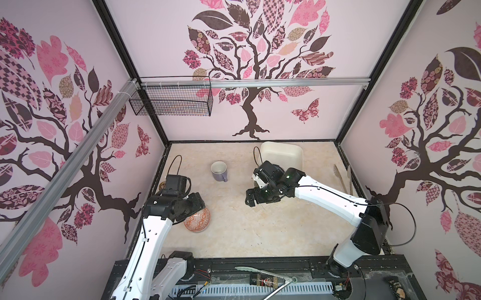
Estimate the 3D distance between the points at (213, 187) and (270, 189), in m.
0.46
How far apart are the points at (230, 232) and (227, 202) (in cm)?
15.5
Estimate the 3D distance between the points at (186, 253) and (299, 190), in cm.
48.5
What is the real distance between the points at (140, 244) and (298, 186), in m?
0.44
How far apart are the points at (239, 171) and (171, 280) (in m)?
0.65
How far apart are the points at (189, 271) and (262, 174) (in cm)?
45.2
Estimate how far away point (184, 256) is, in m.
0.66
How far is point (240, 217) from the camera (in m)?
0.90
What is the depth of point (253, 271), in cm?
74.9
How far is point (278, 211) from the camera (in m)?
0.92
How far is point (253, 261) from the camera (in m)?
0.79
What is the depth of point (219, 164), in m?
1.01
